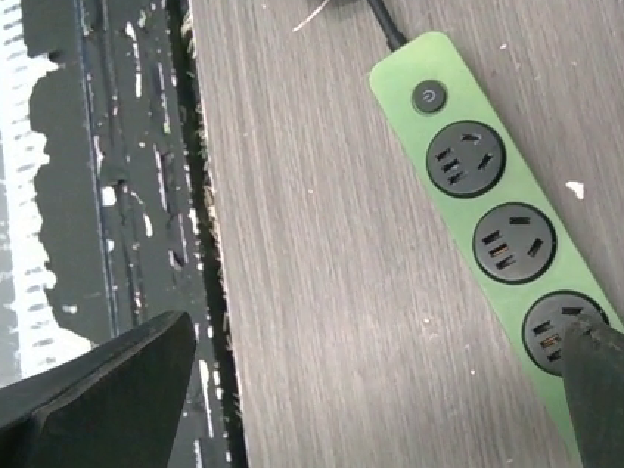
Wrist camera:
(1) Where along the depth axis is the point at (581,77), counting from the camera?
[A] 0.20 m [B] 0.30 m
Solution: B
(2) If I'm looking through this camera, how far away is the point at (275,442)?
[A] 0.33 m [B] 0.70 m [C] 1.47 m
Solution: A
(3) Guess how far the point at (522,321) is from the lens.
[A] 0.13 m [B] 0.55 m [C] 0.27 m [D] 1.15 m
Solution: C
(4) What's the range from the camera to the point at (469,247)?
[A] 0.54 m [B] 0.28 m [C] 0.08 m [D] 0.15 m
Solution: B
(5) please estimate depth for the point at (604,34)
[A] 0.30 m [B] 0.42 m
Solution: A
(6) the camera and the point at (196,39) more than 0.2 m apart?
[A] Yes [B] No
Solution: A
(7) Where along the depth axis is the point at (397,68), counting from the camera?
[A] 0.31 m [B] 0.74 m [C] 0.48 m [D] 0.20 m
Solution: A
